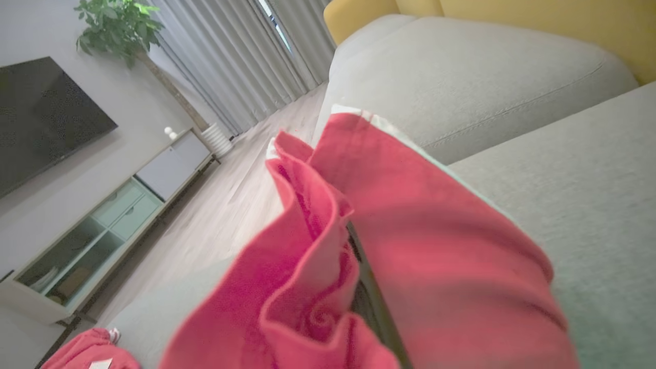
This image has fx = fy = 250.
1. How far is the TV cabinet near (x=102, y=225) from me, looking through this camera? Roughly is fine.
1.7 m
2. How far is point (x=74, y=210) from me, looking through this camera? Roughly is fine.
1.8 m
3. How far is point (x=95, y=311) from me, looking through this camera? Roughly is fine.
1.6 m
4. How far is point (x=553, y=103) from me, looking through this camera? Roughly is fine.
0.3 m
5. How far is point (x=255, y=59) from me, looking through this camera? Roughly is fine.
3.1 m
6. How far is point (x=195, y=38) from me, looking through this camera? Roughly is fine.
3.0 m
